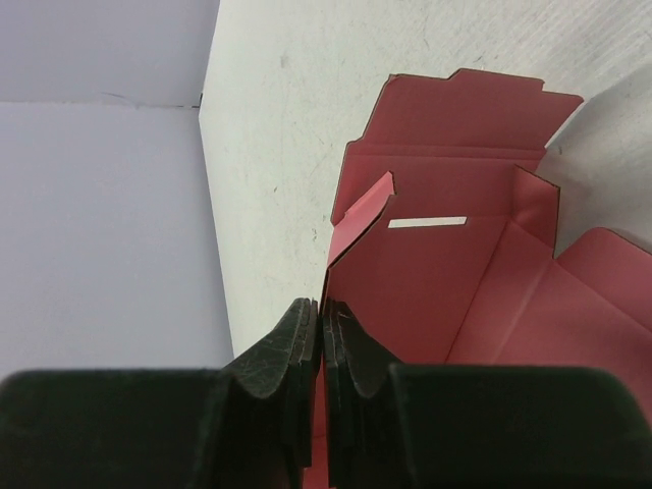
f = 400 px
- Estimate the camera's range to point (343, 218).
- I'd estimate 13.1 centimetres.
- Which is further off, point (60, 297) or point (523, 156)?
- Point (60, 297), by depth.
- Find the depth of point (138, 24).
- About 65.9 centimetres.
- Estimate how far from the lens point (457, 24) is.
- The camera is 17.9 centimetres from point (457, 24).
